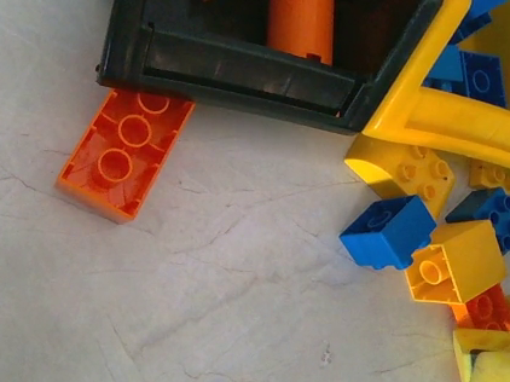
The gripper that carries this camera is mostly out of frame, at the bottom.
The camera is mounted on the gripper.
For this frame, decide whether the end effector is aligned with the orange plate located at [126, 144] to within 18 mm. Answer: No
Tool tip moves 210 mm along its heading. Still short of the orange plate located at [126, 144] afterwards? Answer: No
